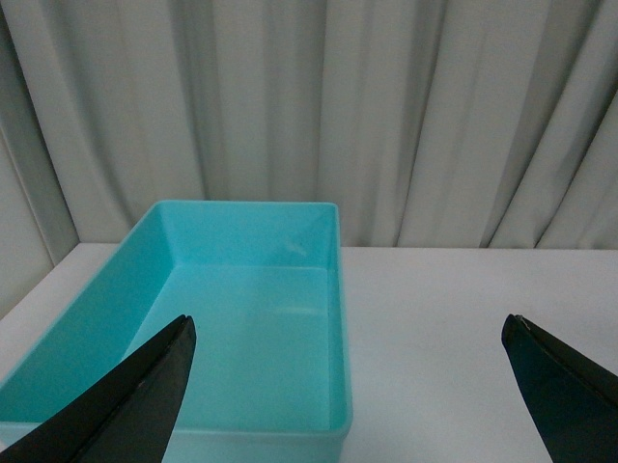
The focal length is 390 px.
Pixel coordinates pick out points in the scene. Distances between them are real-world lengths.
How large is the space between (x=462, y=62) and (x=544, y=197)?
0.246 m

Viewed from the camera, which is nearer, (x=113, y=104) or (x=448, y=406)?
(x=448, y=406)

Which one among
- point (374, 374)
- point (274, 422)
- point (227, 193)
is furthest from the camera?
point (227, 193)

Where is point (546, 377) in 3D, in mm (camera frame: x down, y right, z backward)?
(31, 53, -85)

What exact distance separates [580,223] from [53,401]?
0.686m

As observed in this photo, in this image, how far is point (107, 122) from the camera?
503 millimetres

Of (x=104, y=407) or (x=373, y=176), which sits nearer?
(x=104, y=407)

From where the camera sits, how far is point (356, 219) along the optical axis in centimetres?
58.6

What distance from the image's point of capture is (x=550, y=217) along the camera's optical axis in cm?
58.4

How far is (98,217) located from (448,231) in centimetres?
53.1

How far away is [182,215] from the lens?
1.682 ft

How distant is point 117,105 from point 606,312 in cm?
68.2

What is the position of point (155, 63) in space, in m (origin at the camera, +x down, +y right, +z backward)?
(-0.200, -0.176, -0.440)

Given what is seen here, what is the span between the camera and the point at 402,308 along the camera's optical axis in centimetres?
49.1

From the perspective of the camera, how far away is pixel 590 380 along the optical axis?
75mm

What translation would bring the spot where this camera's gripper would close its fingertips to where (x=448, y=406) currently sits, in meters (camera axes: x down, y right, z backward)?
(0.143, 0.126, -0.268)

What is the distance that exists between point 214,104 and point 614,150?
52.0 centimetres

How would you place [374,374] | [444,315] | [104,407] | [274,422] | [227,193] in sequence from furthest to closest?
[227,193] → [444,315] → [374,374] → [274,422] → [104,407]

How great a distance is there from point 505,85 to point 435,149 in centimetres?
10.5

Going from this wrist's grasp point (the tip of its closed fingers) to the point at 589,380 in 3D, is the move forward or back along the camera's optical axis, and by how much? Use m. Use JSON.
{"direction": "back", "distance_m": 0.027}

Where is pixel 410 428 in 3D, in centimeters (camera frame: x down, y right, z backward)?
(17.5, 9.3, -35.0)

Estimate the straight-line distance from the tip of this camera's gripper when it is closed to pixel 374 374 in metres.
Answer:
0.329

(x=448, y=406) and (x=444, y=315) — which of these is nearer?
(x=448, y=406)

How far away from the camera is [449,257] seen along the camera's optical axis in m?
0.590

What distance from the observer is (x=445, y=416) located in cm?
36.1

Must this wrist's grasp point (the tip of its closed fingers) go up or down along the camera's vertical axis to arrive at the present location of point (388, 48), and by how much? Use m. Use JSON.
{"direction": "up", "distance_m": 0.240}

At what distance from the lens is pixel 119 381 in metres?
0.073
